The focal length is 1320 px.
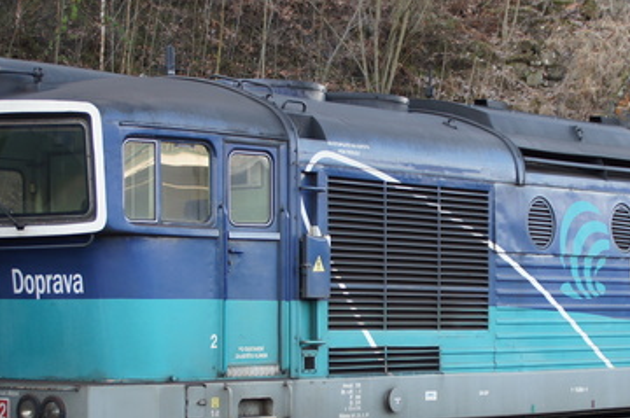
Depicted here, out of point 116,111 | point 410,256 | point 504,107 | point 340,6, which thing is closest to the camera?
point 116,111

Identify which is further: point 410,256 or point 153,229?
point 410,256

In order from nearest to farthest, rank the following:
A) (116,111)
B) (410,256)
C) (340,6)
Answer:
(116,111) < (410,256) < (340,6)

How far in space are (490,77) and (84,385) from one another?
13.3m

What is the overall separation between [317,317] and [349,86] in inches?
424

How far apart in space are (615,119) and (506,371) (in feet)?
12.9

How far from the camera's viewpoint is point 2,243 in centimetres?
909

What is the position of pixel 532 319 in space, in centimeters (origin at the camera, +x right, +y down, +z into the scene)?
(190, 96, 1140)

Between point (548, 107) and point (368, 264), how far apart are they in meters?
10.5

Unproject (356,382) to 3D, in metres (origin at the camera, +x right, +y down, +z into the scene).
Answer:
(0.31, 1.29, 9.80)

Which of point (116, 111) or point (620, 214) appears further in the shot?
point (620, 214)

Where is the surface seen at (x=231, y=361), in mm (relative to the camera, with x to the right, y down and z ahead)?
(-571, 1050, 9117)

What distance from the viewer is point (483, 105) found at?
1243cm

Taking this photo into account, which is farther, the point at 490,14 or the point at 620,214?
the point at 490,14

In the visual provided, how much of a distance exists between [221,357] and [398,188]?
2185mm

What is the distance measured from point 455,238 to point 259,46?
9.41 meters

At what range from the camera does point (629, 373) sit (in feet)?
39.9

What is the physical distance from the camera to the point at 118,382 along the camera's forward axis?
8536 mm

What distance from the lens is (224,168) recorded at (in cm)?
917

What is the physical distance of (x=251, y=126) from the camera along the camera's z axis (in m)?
9.38

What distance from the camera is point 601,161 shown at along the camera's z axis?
1226 centimetres

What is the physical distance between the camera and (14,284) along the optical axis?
29.7ft

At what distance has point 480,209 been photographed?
36.1 feet
